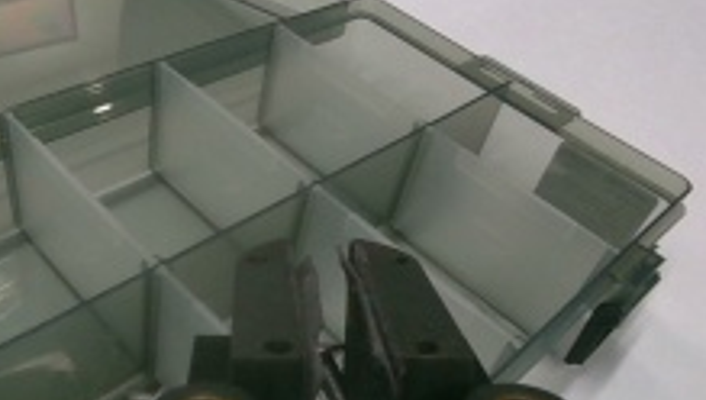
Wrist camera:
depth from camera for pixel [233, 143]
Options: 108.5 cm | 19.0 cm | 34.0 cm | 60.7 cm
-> 19.0 cm
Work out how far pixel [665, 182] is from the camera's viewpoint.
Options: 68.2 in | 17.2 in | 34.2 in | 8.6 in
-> 8.6 in
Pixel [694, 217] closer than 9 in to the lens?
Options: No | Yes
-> No
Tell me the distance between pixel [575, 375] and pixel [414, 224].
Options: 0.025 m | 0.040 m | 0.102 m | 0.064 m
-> 0.064 m
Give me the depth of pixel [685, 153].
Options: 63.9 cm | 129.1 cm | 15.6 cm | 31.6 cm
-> 31.6 cm
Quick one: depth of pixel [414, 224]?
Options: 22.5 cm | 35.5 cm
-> 22.5 cm
